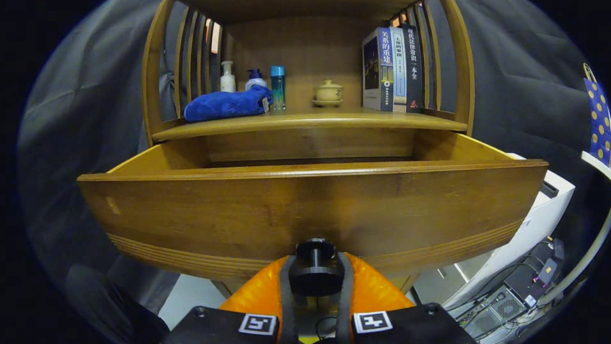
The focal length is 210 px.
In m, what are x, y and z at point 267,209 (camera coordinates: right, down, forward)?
(-0.027, 0.030, 0.144)

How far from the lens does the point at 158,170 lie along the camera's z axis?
10.96 inches

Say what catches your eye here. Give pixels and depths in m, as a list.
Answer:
- wooden countertop (313, 122): 0.281 m
- folded blue cloth (226, 104): 0.373 m
- small lidded cup (328, 92): 0.505 m
- wooden drawer (313, 207): 0.143 m

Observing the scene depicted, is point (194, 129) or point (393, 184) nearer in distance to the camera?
point (393, 184)

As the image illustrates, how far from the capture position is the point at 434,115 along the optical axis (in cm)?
37.9

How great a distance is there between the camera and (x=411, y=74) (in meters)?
0.392

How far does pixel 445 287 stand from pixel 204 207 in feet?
2.268

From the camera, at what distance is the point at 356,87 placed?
1.915ft

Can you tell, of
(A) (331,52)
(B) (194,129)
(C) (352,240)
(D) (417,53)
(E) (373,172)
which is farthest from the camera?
(A) (331,52)

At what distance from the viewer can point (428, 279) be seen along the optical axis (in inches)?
20.84

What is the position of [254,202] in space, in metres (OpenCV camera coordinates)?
(-0.036, 0.024, 0.141)

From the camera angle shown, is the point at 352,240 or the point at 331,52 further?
the point at 331,52

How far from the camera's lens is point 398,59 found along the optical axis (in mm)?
378

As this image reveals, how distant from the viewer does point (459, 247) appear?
0.158 m

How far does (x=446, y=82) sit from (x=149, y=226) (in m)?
1.227

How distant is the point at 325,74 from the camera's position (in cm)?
56.9

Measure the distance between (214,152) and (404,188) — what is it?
420 millimetres

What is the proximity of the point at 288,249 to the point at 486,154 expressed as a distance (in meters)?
0.301
